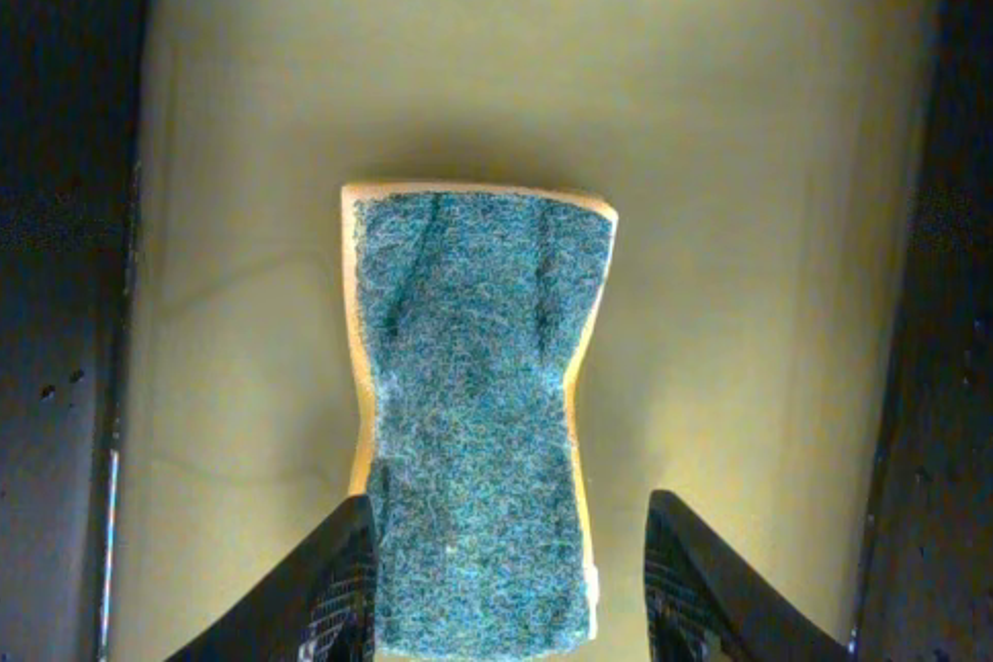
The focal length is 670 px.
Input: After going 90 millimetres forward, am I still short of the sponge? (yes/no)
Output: no
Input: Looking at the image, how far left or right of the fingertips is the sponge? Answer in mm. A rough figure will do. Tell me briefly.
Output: Close to 6 millimetres left.
